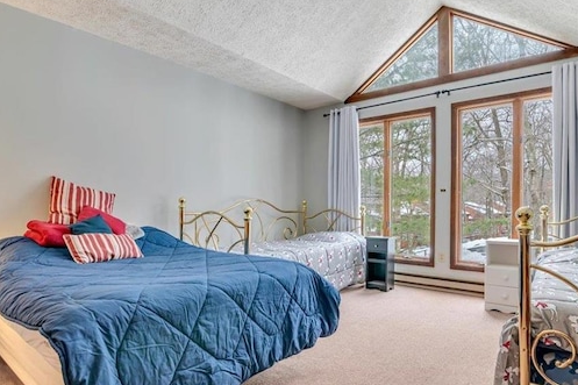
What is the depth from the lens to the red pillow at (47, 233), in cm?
242.8
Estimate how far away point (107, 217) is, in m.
2.803
